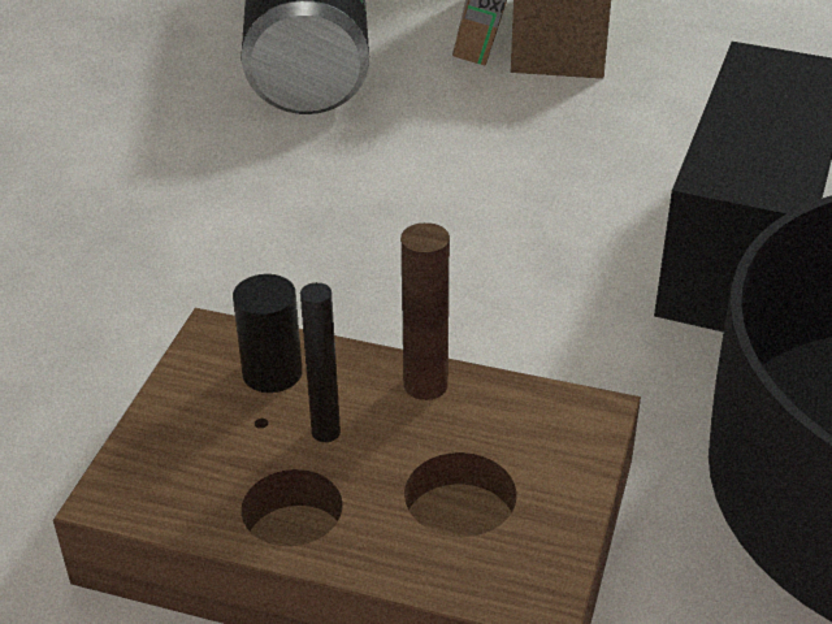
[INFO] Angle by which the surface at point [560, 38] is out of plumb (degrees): 0
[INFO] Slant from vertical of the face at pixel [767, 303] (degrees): 1
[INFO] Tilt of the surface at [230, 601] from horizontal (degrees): 90
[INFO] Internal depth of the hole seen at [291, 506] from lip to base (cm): 1.5
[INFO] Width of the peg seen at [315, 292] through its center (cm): 0.8
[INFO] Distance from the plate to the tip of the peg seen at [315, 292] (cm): 5.3
